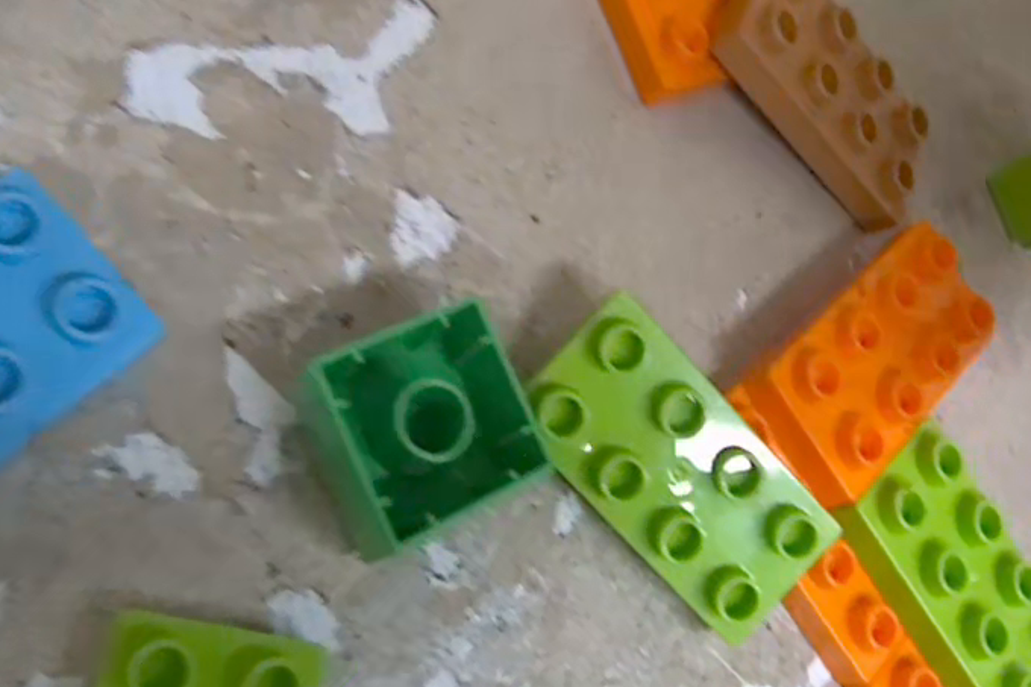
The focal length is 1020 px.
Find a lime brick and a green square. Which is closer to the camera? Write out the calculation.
Lime brick: pixel (946, 566), depth ≈ 22.1 cm
Green square: pixel (652, 446), depth ≈ 19.3 cm
Compare the depths: 19.3 < 22.1
Closer to the camera: green square
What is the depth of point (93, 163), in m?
0.17
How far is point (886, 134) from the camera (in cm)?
24.9
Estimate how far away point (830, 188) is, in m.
0.25
